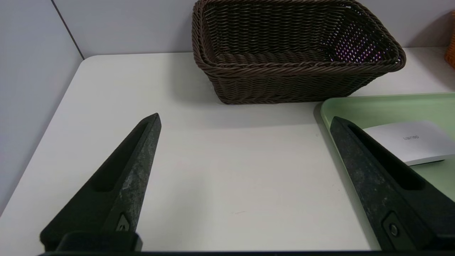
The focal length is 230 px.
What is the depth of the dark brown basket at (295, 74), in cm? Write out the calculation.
Real size ≈ 29.4 cm
Edges: (193, 52), (404, 52)
Apparent size = 404 - 193 = 211 px
Depth = focal length * real size / apparent size = 230 * 29.4 / 211 = 32.0 cm
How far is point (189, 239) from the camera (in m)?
0.25
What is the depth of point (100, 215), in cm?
6.5
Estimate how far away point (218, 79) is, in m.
0.31
